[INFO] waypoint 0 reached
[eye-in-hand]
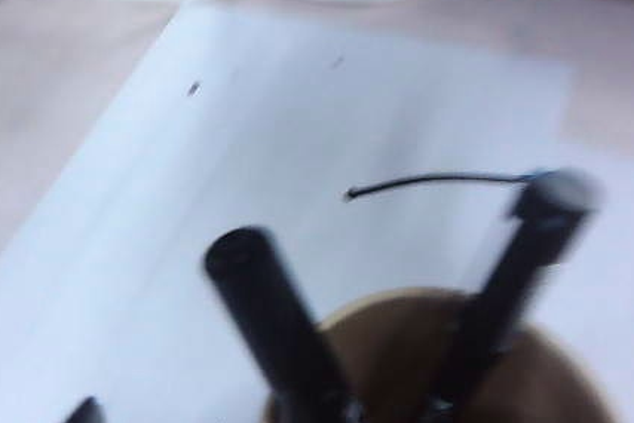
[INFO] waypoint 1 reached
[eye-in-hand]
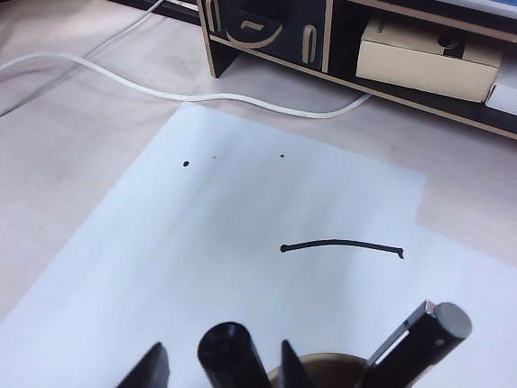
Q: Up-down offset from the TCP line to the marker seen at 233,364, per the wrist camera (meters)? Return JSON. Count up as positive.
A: {"up_m": -0.016}
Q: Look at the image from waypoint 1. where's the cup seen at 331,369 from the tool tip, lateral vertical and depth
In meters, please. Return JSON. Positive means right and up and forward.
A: {"right_m": 0.033, "up_m": -0.053, "forward_m": 0.032}
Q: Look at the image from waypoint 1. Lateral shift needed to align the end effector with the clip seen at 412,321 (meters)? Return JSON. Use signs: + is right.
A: {"right_m": 0.051}
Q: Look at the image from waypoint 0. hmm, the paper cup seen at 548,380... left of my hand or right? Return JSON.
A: {"answer": "right"}
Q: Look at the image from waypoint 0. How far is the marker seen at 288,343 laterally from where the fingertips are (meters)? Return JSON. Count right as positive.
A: {"right_m": 0.014}
